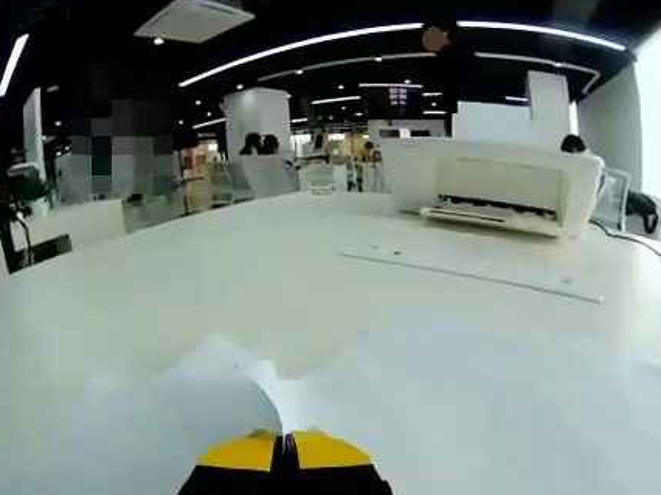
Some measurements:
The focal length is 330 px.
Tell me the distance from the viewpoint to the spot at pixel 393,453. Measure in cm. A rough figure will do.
11 centimeters.
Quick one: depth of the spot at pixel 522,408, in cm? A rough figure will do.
13 centimeters.
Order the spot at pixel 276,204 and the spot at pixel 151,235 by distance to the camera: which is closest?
The spot at pixel 151,235.
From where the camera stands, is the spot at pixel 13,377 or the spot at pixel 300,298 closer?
The spot at pixel 13,377.
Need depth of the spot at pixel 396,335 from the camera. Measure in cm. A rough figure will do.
20 centimeters.
